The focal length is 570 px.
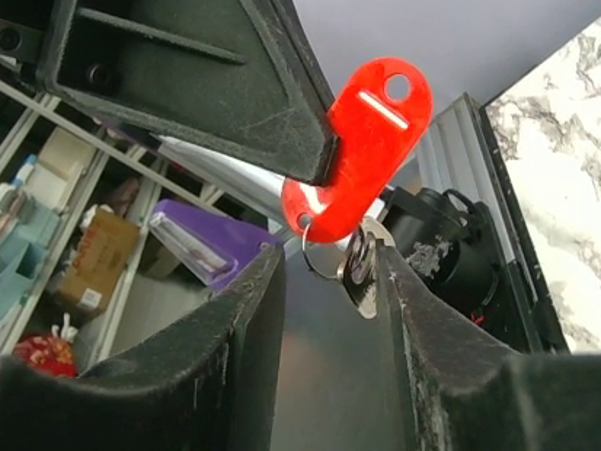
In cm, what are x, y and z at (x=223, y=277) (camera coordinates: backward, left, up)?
(-90.3, 11.7, -7.8)

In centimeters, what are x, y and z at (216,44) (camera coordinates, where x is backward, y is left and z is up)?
(-14.5, 2.1, 4.6)

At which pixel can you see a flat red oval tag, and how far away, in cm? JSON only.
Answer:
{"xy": [367, 140], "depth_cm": 13.0}

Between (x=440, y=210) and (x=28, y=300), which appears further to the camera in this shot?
(x=28, y=300)

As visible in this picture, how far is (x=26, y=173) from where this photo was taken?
2.382 metres

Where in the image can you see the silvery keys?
(358, 262)

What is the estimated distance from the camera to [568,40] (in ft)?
2.132

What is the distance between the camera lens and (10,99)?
2.598 meters

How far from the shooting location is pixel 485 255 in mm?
534

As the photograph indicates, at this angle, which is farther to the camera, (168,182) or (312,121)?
(168,182)

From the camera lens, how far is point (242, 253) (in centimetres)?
88.6

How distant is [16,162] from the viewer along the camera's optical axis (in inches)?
97.27

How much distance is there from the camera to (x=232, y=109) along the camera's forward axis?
14.3 centimetres

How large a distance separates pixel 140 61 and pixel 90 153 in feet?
8.790

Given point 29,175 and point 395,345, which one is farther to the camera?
point 29,175

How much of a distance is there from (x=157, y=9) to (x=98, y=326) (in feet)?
7.378

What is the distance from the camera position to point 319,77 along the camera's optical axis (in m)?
0.140

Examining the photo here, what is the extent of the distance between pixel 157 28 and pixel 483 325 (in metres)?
0.438

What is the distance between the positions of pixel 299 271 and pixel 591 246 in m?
0.464
